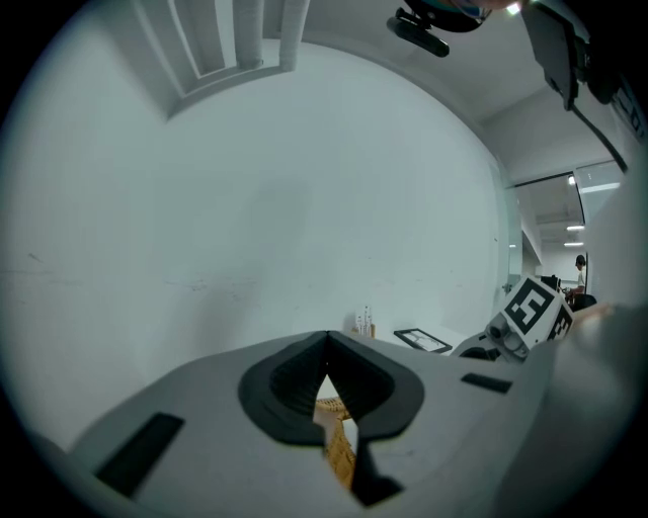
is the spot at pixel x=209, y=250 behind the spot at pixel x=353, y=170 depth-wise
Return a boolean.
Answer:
false
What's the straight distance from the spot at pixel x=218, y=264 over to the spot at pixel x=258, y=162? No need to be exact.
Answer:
36 cm
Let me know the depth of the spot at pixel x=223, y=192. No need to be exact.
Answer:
41 cm
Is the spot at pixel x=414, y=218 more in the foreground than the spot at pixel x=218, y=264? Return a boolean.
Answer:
false
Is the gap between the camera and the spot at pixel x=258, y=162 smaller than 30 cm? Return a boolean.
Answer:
false
